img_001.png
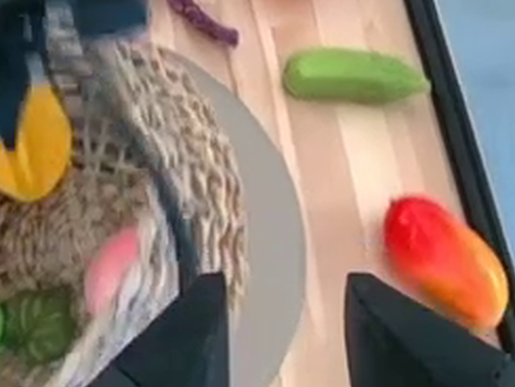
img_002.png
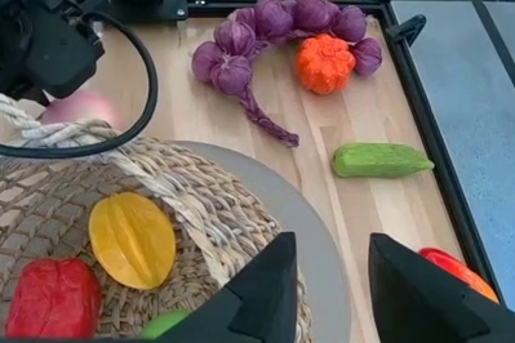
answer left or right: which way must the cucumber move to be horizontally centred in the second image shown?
Left
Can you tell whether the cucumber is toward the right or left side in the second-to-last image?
Right
